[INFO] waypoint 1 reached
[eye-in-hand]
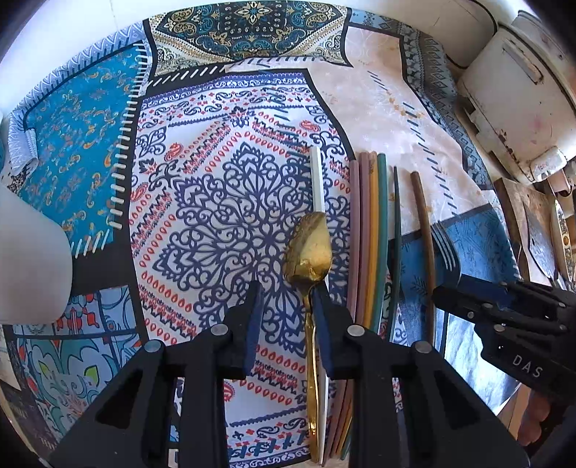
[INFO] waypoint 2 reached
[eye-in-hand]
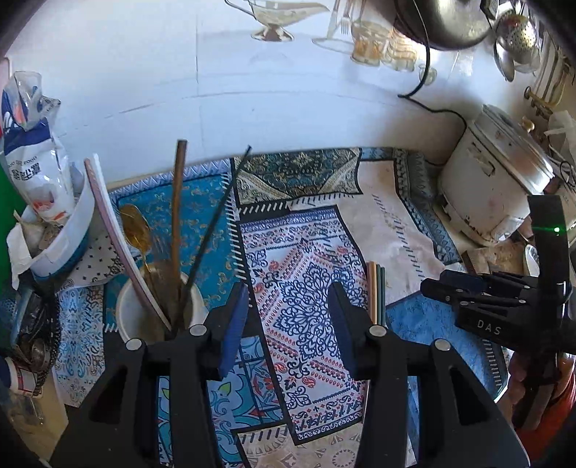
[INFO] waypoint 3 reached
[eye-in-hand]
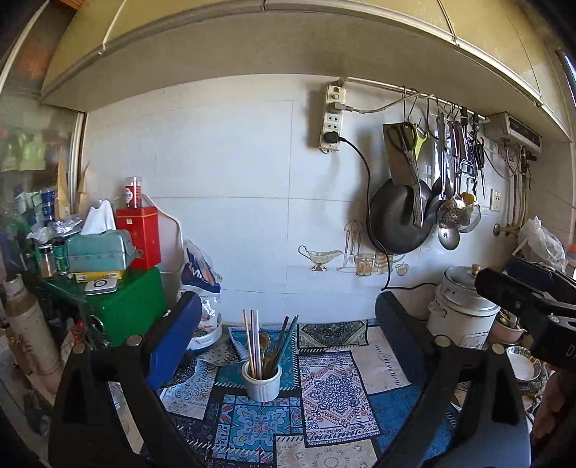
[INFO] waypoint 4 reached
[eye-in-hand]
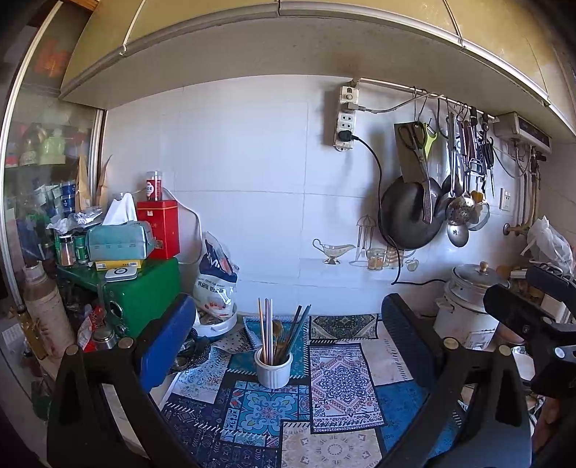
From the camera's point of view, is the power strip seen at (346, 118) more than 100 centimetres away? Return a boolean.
False
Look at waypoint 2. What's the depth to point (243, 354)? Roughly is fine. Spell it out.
Twenty-four centimetres.
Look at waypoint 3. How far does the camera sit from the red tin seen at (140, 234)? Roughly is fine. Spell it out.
Fifty-seven centimetres.
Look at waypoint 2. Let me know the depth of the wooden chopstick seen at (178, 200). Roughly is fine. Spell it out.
Sixteen centimetres.
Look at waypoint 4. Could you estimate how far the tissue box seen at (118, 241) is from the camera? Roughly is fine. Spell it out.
Fifty centimetres.
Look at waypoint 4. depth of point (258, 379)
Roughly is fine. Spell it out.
Fifty centimetres.
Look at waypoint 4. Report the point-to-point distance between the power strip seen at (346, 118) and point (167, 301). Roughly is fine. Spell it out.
Seventy-seven centimetres.
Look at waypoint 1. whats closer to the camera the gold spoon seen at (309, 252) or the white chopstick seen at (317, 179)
The gold spoon.
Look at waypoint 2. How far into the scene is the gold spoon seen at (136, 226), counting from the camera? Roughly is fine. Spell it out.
Sixteen centimetres.
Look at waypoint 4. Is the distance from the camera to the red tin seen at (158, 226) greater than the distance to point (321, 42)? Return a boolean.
True
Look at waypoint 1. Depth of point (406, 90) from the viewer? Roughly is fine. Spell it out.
Twenty-three centimetres.
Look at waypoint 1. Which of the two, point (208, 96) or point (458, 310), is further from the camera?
Point (208, 96).
